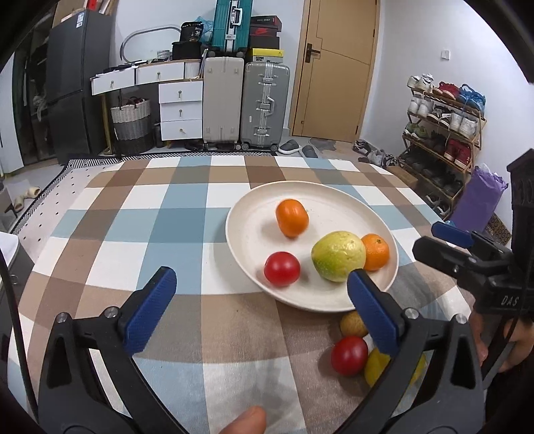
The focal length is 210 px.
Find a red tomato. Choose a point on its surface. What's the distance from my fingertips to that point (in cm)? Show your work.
Where the fingertips would meet: pixel (261, 263), depth ≈ 13.1 cm
Red tomato: pixel (282, 268), depth ≈ 16.7 cm
Ahead = object depth - fingertip depth = 16.7 - 13.1 = 3.6 cm
Right of the fingertips ≈ 1.8 cm
Down from the fingertips ≈ 1.5 cm
Distance = sqrt(ahead^2 + right^2 + down^2) = sqrt(3.6^2 + 1.8^2 + 1.5^2) = 4.3 cm
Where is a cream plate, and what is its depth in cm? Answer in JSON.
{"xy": [247, 247], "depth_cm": 21.4}
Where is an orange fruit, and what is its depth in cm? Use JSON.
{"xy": [292, 217], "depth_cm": 21.8}
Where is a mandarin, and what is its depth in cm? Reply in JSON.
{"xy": [376, 251], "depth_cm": 18.4}
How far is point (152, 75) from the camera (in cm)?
123.2
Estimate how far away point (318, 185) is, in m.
0.29
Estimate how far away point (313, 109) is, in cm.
227.9
